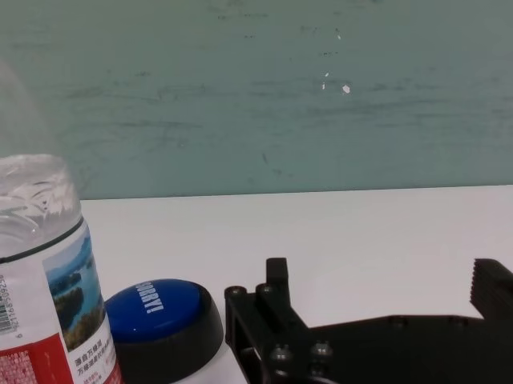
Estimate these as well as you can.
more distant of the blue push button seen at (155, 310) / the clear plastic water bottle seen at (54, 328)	blue push button
